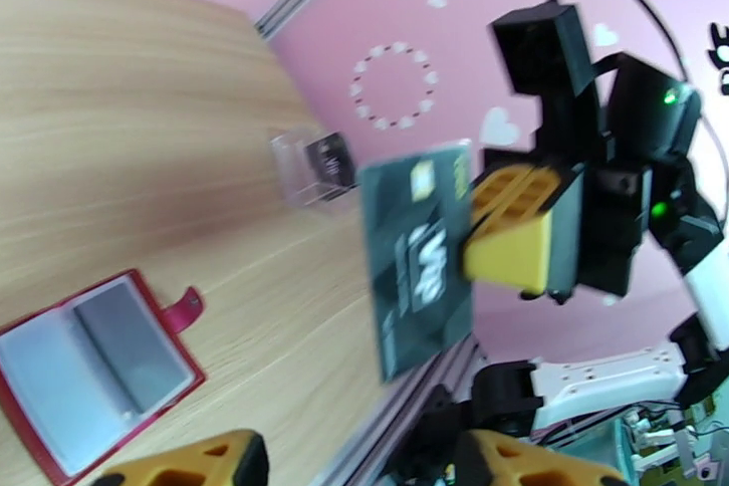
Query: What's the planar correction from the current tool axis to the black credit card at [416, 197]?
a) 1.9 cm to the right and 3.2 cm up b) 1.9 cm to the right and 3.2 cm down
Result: a) 1.9 cm to the right and 3.2 cm up
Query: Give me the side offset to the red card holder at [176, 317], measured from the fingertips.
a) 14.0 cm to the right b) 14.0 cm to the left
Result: b) 14.0 cm to the left
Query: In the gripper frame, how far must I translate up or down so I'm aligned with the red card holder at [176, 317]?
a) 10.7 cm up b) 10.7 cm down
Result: b) 10.7 cm down
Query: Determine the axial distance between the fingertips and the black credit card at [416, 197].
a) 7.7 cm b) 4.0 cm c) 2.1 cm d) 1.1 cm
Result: a) 7.7 cm
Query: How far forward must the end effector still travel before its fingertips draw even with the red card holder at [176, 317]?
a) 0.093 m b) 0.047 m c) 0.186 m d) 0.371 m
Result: c) 0.186 m
